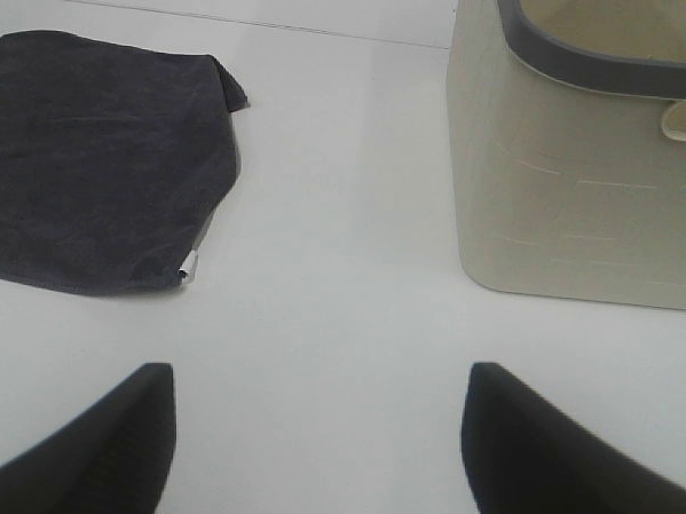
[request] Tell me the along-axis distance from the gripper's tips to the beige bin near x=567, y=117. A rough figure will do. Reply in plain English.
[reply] Projected onto the approach axis, the distance from the fingertips to the beige bin near x=567, y=117 comes to 22 cm.
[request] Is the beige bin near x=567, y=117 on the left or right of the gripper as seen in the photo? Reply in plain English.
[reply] The beige bin near x=567, y=117 lies to the gripper's right.
